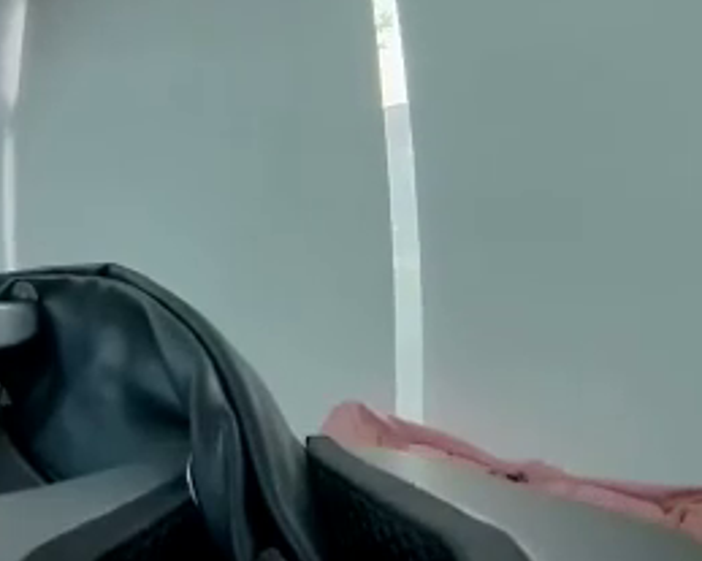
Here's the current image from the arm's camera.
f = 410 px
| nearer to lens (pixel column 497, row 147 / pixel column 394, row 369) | pixel column 497, row 147 |
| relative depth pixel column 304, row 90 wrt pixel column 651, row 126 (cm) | 22.2 |
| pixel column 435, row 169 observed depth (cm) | 72.2 |
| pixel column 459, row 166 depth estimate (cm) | 70.5 |
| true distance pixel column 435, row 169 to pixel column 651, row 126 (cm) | 37.0 |
